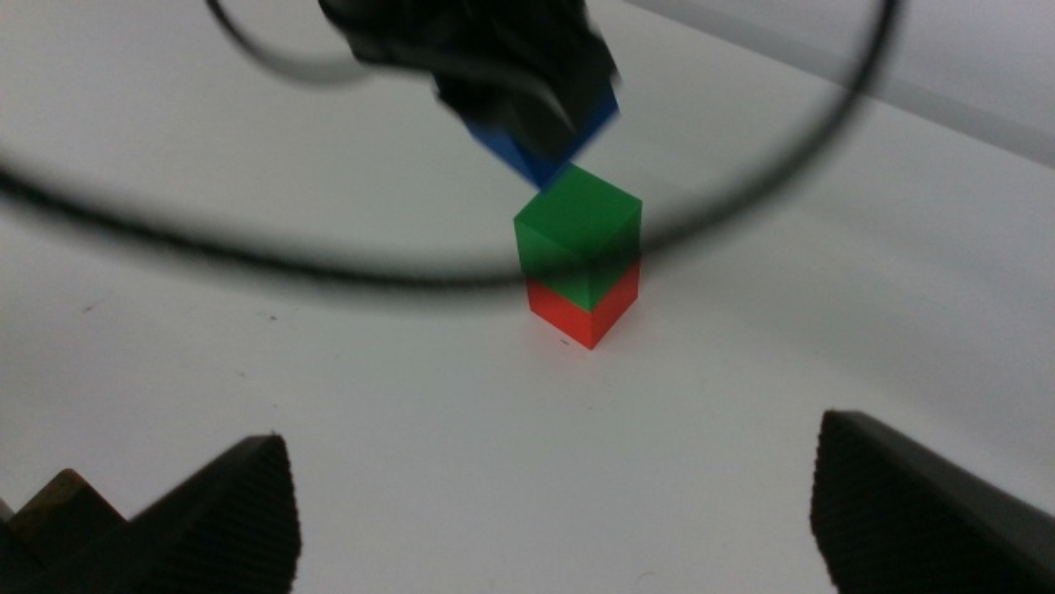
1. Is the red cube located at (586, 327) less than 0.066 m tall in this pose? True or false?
true
